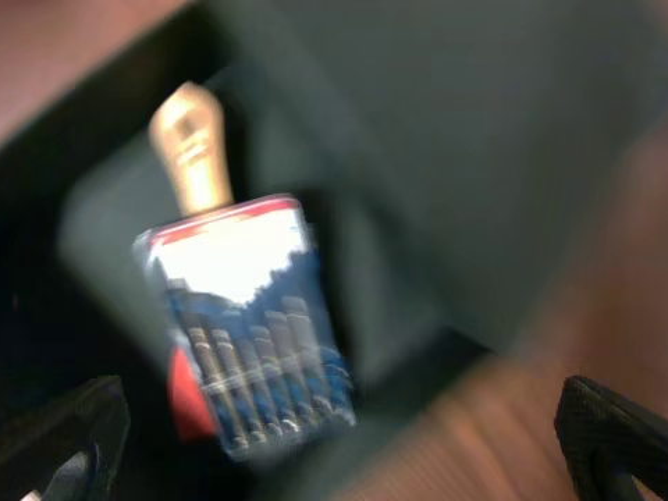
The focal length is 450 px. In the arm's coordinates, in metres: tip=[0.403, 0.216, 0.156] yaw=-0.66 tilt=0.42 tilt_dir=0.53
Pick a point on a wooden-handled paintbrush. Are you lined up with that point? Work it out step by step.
Wooden-handled paintbrush: at (238, 320)
Spot straight below the gripper: (294, 306)
Error right in the picture ≈ -0.028 m
Error up in the picture ≈ -0.006 m
Picture right, in the arm's axes = (cos(yaw), sin(yaw)) = (cos(-0.66), sin(-0.66)) = (0.790, -0.613)
Picture up, in the arm's axes = (-sin(yaw), cos(yaw)) = (0.613, 0.790)
Move = error right × picture right + error up × picture up = -0.028 × (0.790, -0.613) + (-0.006) × (0.613, 0.790) = (-0.026, 0.012) m
Target = tip + move = (0.403, 0.216) + (-0.026, 0.012) = (0.377, 0.228) m
Length of the move = √((-0.026)² + 0.012²) = 0.029 m
Lined up (within 0.02 m)? 0.029 ≥ 0.02, so no
